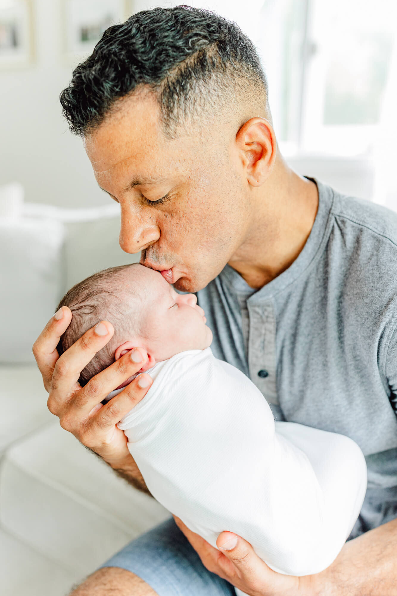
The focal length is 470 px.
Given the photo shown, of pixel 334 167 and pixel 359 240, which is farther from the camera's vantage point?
pixel 334 167

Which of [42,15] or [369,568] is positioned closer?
[369,568]

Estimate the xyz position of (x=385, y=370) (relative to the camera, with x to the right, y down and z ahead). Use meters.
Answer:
(0.42, 0.16, 1.05)

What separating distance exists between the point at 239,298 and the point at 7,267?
1.14 metres

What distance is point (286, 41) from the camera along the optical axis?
2865mm

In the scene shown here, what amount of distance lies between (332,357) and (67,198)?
8.93ft

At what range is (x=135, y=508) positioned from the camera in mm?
1433

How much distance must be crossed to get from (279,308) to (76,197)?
2497 millimetres

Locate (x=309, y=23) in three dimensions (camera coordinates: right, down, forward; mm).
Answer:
(645, -1586, 2730)

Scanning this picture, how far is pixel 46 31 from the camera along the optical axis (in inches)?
122

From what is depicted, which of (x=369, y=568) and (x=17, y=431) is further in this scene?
(x=17, y=431)

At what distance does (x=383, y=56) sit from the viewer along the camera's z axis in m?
2.74

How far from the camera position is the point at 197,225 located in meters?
1.03

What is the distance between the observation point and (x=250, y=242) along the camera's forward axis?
120 centimetres

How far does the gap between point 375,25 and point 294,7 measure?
18.9 inches

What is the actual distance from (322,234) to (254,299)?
0.76ft

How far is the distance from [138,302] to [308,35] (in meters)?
2.49

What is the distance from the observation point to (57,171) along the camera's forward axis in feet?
11.0

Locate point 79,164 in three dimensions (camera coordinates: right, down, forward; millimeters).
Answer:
(-815, -915, 3246)

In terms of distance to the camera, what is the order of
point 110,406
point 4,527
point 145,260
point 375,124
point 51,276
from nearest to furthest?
point 110,406 → point 145,260 → point 4,527 → point 51,276 → point 375,124

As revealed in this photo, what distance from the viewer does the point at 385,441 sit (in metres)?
1.15

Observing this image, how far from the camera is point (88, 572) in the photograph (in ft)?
4.55

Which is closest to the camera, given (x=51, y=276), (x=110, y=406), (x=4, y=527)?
(x=110, y=406)
